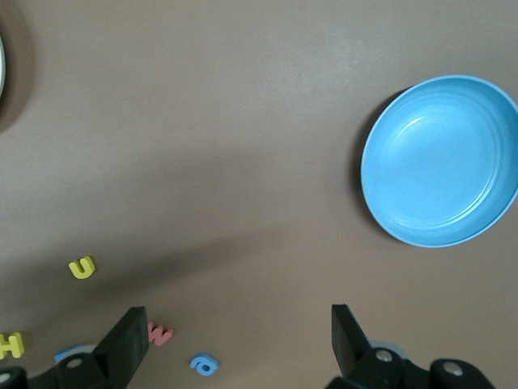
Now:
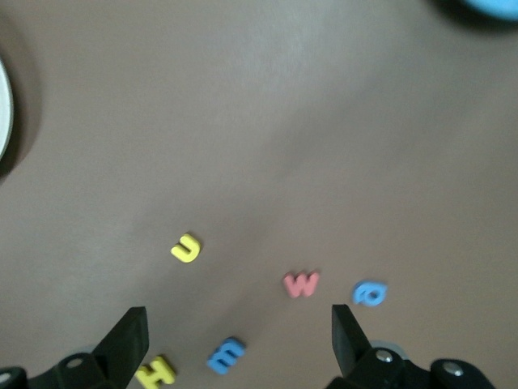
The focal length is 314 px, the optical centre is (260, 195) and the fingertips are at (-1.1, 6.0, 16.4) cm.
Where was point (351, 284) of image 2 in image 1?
[194, 352]
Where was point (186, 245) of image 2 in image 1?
[82, 266]
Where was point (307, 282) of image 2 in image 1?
[161, 335]
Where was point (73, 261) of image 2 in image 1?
out of view
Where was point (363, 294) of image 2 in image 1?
[198, 364]
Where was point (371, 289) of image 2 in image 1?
[205, 362]
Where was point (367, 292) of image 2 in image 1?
[202, 363]
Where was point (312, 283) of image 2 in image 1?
[165, 338]
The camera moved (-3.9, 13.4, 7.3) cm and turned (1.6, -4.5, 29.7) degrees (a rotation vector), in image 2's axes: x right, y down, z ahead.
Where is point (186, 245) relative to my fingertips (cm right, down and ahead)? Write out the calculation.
Same point in image 1: (82, 266)
Lens distortion: small
With the camera's turn undone = (82, 266) rotated by (-1.6, 4.5, -29.7) degrees = (169, 343)
Parallax in y = 343 − 245 = 98 px
Pixels from centre = 343 − 195 = 148 px
Depth = (focal length × move down − pixels from centre × move ahead) ÷ parallax = (314 × 13.4 − 148 × 7.3) ÷ 98 = (4207.6 − 1080.4) ÷ 98 = 3127.2 ÷ 98 = 31.9 cm
Right of the camera = (x − centre x) × depth ÷ focal length = (186 − 260) × 31.9 ÷ 314 = -7.5 cm
Down from the camera = (y − centre y) × depth ÷ focal length = (245 − 195) × 31.9 ÷ 314 = 5.1 cm
Offset = (right, down, depth) − fingertips = (-7.5, 5.1, 31.9) − (-1.1, 6.0, 16.4) = (-6.4, -0.9, 15.5) cm
Would the fingertips close on that exact spot? no
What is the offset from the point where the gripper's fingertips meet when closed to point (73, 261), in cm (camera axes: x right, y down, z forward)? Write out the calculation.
Same point in image 1: out of view, so can't triangulate
Estimated depth ≈ 31.4 cm
Right of the camera ≈ -19.0 cm
Down from the camera ≈ 6.6 cm
Offset = (right, down, depth) − fingertips = (-19.0, 6.6, 31.4) − (-1.1, 6.0, 16.4) = (-17.9, 0.6, 15.0) cm
Would the fingertips close on that exact spot? no
